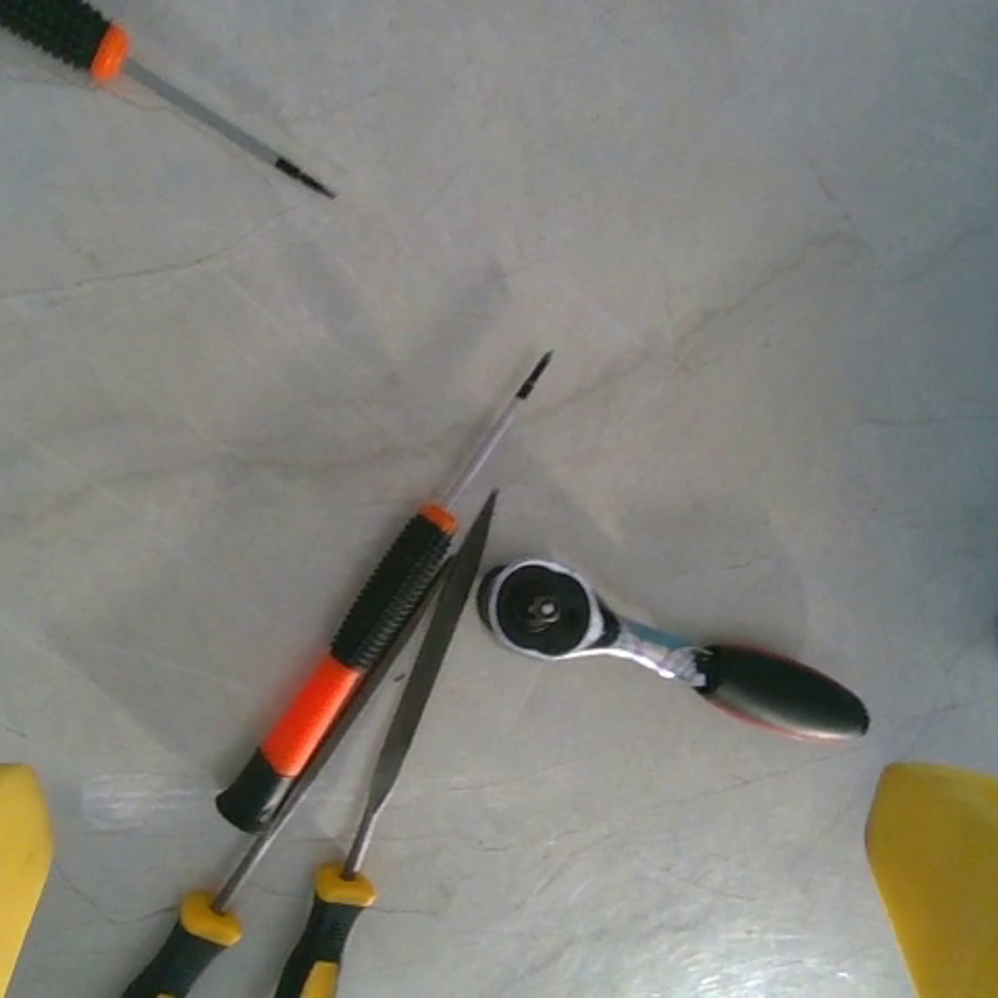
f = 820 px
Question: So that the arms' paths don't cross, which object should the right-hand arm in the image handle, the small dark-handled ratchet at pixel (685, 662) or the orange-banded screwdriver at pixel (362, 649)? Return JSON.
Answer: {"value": "the small dark-handled ratchet"}

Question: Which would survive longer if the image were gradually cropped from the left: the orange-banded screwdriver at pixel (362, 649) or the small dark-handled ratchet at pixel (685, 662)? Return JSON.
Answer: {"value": "the small dark-handled ratchet"}

